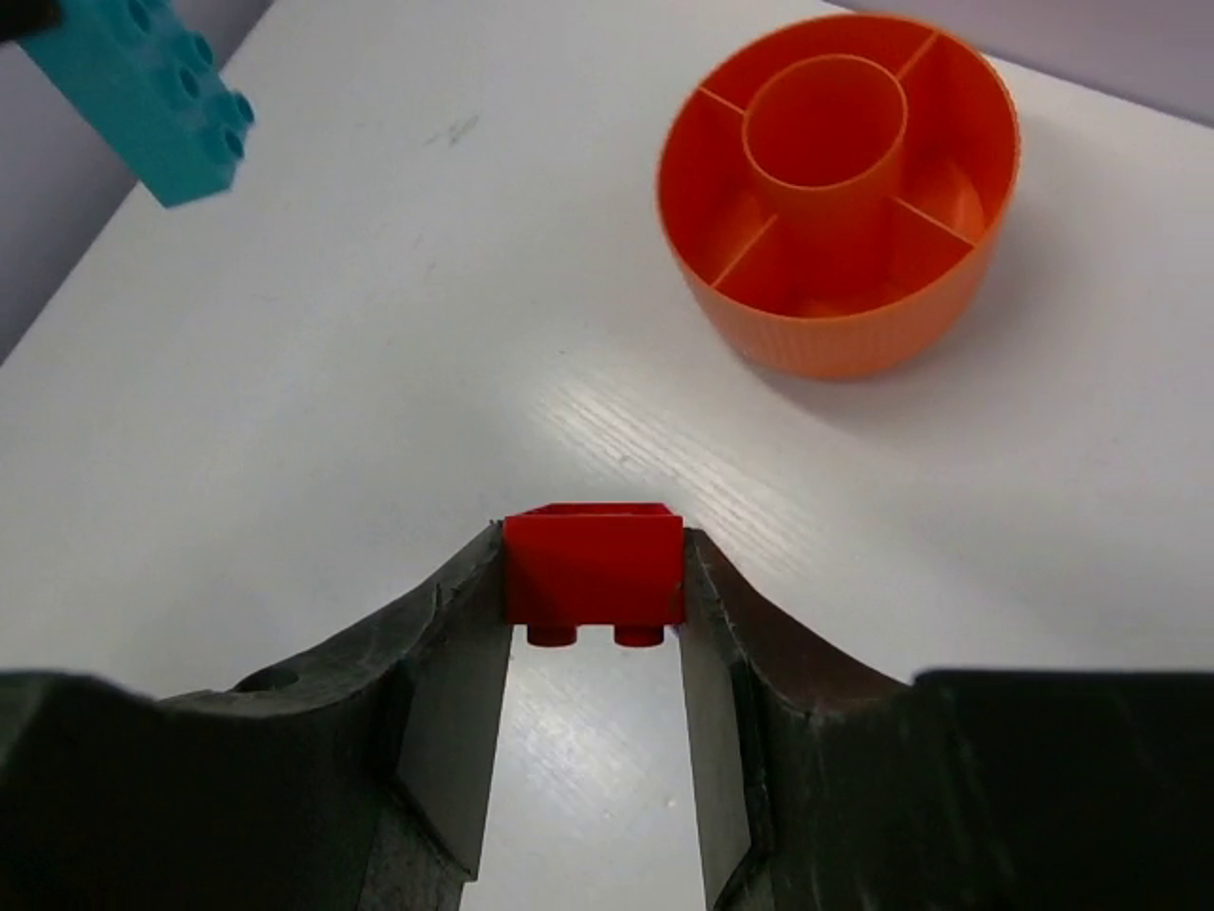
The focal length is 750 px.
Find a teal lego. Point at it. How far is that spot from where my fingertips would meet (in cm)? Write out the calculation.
Where the fingertips would meet: at (595, 544), depth ≈ 14.9 cm
Teal lego: at (141, 76), depth ≈ 16.7 cm
Forward = object depth − fingertip depth = 16.7 − 14.9 = 1.8 cm
Right of the fingertips ≈ -10.3 cm
Down from the fingertips ≈ -10.3 cm
Straight-line distance = √(forward² + right² + down²) = √(1.8² + (-10.3)² + (-10.3)²) = 14.7 cm
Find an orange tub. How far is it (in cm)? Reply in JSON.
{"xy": [816, 213], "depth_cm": 29.8}
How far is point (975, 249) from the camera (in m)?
0.279
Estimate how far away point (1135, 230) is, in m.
0.358
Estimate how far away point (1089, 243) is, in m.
0.363
